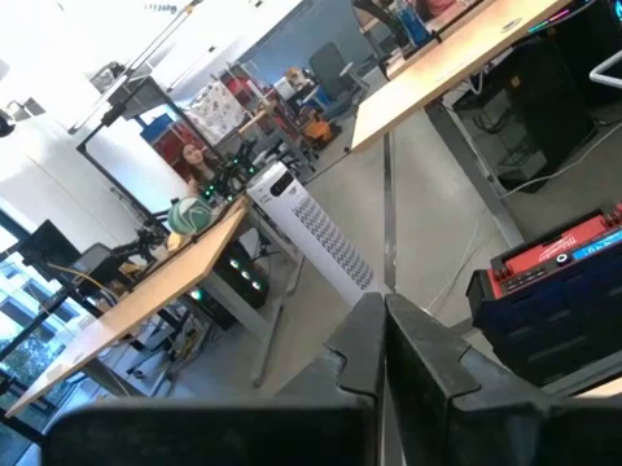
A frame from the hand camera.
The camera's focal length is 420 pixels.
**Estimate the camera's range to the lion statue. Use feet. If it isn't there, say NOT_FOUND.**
NOT_FOUND

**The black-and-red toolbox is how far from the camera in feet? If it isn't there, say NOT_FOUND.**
3.1 feet

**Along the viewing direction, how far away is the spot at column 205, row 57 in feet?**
14.5 feet

